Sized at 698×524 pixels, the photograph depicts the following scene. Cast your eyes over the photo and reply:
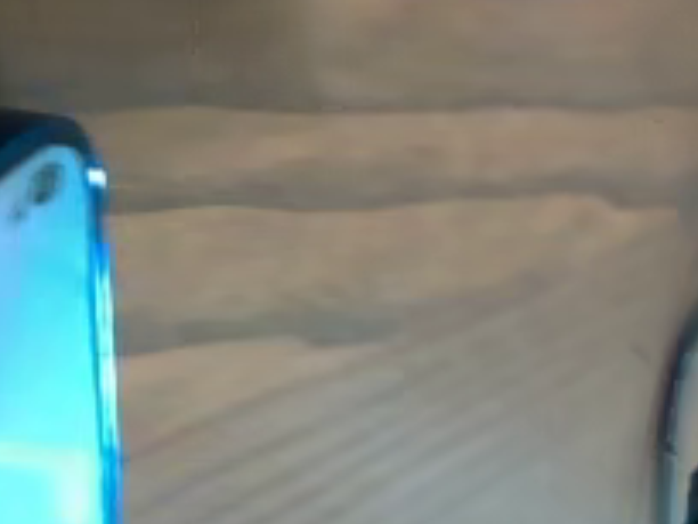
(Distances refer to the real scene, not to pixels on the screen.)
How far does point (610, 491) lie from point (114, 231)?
167 millimetres

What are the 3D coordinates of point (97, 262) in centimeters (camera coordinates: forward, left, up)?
(11.1, 2.5, 0.0)

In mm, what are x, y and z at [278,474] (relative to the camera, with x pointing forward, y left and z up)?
(159, 10, -29)

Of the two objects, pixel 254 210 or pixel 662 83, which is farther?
pixel 662 83

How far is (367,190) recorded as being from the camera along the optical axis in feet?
0.52

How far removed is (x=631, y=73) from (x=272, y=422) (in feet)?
0.33

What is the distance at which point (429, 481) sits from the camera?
19.3cm

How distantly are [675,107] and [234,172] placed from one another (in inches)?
4.94

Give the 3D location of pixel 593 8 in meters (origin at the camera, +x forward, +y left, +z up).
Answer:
(0.193, -0.041, 0.043)

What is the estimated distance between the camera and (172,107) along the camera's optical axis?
0.405ft

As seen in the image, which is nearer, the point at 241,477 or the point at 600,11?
the point at 241,477

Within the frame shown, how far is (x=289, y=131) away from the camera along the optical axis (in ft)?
0.46

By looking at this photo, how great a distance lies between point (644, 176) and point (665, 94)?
1.7cm

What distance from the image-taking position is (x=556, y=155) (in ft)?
0.65

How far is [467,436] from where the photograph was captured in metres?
0.20

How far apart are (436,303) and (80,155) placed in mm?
82

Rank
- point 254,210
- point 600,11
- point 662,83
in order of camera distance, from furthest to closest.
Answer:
point 662,83 → point 600,11 → point 254,210

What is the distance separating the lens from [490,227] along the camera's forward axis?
186mm

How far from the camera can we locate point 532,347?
0.688 ft

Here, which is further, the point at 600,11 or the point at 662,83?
the point at 662,83

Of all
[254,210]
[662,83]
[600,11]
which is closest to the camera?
[254,210]

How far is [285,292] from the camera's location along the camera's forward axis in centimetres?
14.9

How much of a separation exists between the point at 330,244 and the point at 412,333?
2.8cm
